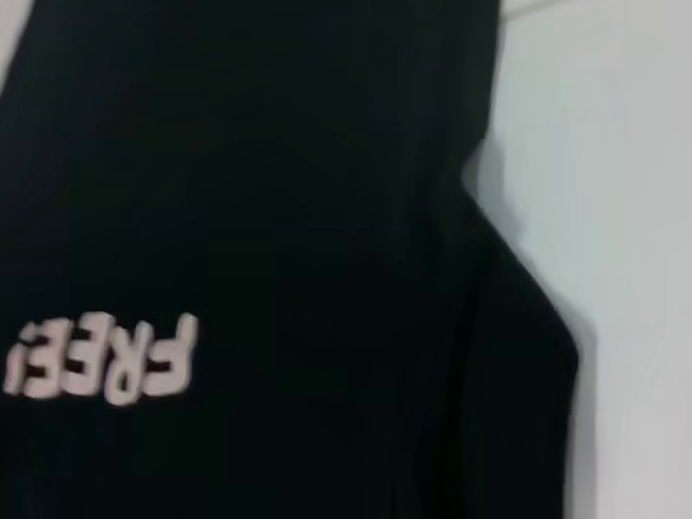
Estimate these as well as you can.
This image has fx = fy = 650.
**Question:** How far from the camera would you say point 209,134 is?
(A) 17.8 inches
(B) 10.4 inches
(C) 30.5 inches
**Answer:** A

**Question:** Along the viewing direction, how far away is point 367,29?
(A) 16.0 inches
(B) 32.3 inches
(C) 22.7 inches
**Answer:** A

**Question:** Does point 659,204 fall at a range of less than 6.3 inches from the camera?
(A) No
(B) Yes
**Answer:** A

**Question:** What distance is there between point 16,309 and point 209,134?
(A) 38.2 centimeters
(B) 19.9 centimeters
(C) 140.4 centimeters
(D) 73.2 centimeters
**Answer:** B

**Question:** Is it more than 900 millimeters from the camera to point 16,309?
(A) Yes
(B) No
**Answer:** B

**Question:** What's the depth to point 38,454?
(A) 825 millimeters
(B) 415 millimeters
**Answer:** B

